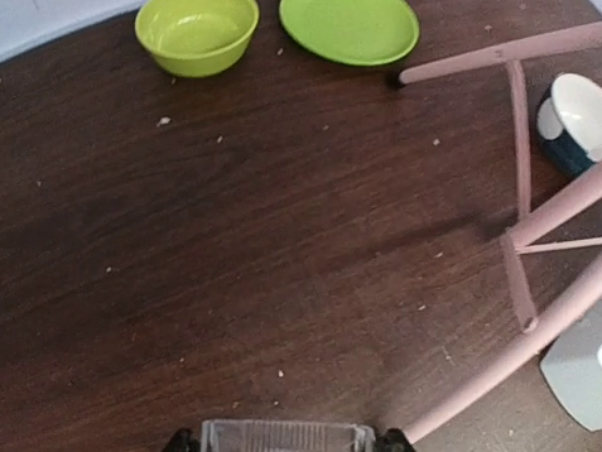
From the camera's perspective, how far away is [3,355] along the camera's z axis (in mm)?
266

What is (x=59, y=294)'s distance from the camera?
29.1 cm

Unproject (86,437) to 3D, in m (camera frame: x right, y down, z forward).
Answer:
(-0.154, 0.153, 0.254)

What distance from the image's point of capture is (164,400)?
0.274 metres

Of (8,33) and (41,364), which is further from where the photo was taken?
(8,33)

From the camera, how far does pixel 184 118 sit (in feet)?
1.196

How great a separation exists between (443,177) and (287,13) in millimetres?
234

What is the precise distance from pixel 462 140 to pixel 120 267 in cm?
32.9

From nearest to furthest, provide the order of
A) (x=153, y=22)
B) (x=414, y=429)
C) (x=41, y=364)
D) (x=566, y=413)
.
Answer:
(x=414, y=429)
(x=41, y=364)
(x=566, y=413)
(x=153, y=22)

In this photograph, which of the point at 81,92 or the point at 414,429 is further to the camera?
the point at 81,92

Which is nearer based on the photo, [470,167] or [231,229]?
[231,229]

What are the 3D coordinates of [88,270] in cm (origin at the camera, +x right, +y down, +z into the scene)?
(-16.5, 3.5, 30.2)

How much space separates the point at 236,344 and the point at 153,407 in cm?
7.7

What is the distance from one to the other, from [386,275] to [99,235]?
0.232m

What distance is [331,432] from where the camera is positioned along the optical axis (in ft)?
0.281

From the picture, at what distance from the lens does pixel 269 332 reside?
11.90 inches

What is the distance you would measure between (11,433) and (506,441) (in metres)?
0.389

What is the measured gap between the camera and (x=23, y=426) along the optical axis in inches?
9.80

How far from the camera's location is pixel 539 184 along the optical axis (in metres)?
0.385

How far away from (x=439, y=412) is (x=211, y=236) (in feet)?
0.681

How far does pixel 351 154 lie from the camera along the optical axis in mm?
368

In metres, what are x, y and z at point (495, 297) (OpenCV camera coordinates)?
(0.166, 0.060, 0.333)

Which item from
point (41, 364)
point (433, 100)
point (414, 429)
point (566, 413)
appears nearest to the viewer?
point (414, 429)
